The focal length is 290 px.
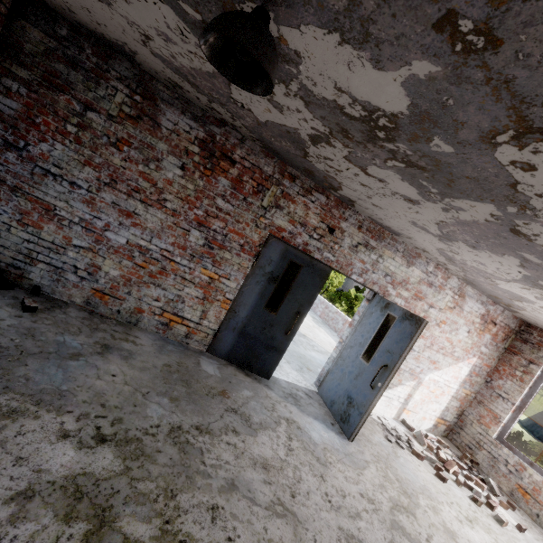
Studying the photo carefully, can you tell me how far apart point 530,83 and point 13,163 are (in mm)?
4782

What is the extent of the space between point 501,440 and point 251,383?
18.4ft

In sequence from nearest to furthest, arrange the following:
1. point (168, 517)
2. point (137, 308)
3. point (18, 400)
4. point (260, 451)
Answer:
point (168, 517), point (18, 400), point (260, 451), point (137, 308)

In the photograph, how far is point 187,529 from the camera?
2.07 metres

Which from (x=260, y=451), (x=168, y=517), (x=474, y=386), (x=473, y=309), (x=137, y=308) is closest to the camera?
(x=168, y=517)

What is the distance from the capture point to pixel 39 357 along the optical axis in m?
2.82

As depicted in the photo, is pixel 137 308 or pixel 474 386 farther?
pixel 474 386

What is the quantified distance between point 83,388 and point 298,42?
333 cm

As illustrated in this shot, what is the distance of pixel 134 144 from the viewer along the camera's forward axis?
3.72m

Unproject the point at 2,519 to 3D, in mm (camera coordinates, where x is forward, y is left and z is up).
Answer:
(1610, 1540, -1415)

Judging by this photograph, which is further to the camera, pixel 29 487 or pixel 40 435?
pixel 40 435

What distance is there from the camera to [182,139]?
12.7ft

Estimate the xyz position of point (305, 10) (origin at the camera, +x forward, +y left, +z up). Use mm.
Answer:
(1451, -170, 1301)

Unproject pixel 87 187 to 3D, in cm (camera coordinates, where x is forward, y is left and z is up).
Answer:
(370, 239, 109)

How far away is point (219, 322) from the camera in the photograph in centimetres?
465

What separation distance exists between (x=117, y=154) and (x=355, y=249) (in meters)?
3.83

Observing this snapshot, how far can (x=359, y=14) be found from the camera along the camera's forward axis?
4.35 ft

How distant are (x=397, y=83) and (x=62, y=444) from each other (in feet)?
10.9

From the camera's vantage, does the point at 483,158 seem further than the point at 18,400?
No

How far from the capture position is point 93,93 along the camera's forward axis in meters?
3.48

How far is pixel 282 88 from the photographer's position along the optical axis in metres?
2.28

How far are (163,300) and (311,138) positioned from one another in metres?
3.03

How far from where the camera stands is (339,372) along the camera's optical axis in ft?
17.2
